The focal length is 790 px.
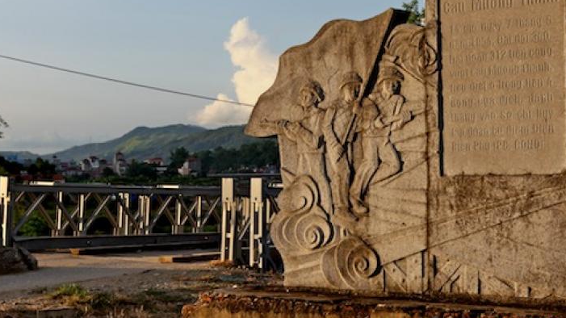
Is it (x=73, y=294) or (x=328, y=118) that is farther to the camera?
(x=73, y=294)

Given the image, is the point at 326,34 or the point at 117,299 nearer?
the point at 326,34

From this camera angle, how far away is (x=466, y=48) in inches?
250

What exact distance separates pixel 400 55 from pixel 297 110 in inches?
41.5

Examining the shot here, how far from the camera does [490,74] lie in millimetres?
6217

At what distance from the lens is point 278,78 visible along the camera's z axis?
7.16 m

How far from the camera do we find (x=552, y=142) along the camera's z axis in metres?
5.96

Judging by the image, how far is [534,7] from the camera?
19.9 feet

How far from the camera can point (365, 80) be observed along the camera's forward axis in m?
6.69

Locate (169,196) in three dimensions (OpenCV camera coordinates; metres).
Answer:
(-2.94, 0.97, 20.38)

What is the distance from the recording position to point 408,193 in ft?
21.3

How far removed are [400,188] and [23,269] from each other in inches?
389

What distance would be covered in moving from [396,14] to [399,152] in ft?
3.93

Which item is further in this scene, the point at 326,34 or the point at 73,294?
the point at 73,294

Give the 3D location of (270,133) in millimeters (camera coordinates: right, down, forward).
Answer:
(-117, -231, 7144)

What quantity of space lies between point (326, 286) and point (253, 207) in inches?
348

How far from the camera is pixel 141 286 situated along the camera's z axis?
12371 millimetres

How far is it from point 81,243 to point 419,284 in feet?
44.3

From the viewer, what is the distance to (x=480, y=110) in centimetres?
625

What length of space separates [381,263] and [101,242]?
44.7ft

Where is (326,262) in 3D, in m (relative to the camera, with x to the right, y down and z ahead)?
(0.38, 0.90, 6.79)
